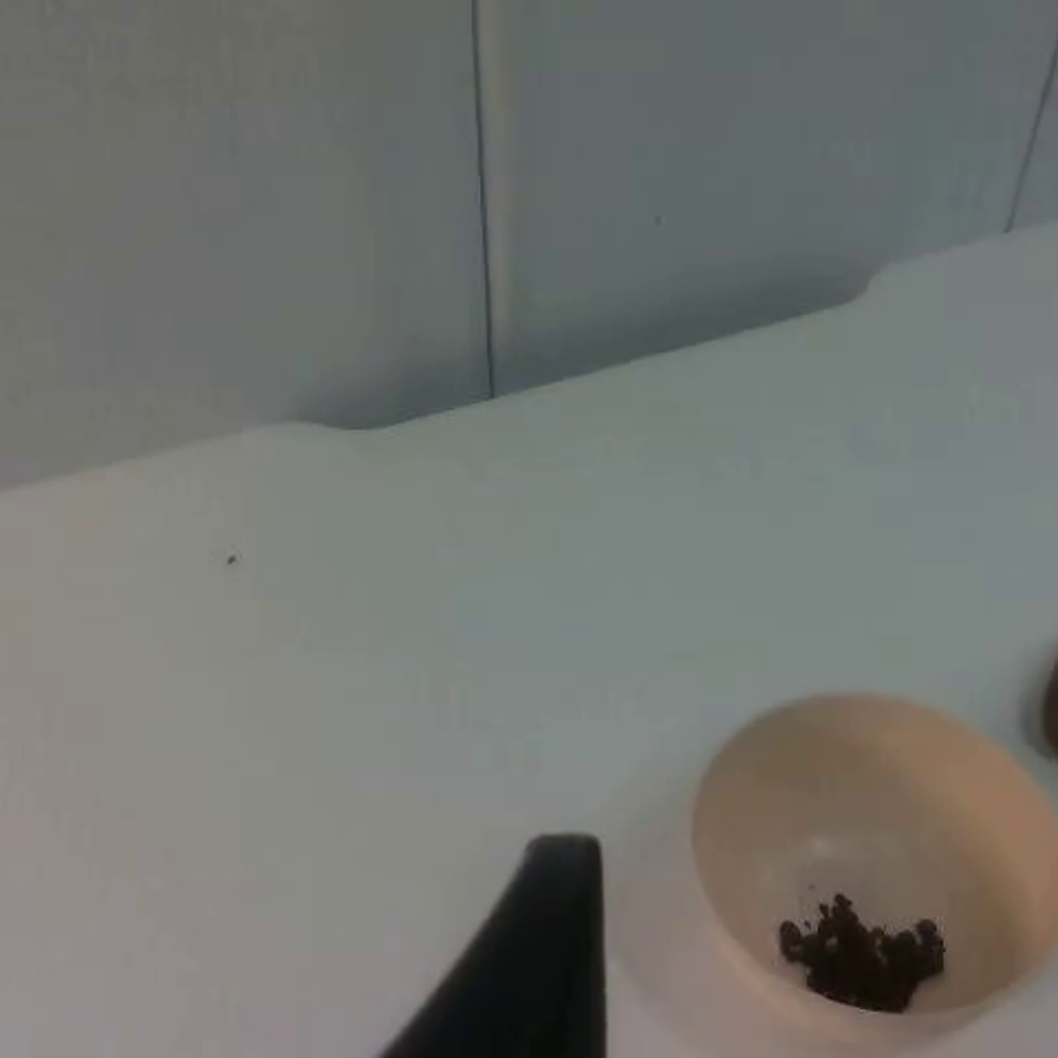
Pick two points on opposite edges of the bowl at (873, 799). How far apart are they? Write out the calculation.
Physical size: about 14.0 cm
Edge pixels: (724, 936), (1032, 782)
Size in pixels = sqrt((1032 - 724)^2 + (936 - 782)^2) = 344 px
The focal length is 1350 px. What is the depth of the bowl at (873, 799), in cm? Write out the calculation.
Depth = focal length * physical size / size in pixels = 1350 * 14.0 / 344 = 54.9 cm
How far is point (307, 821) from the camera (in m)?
0.588
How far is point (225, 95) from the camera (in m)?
0.630
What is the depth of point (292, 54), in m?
0.630
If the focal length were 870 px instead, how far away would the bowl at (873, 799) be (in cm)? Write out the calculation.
Depth = focal length * physical size / size in pixels = 870 * 14.0 / 344 = 35.4 cm
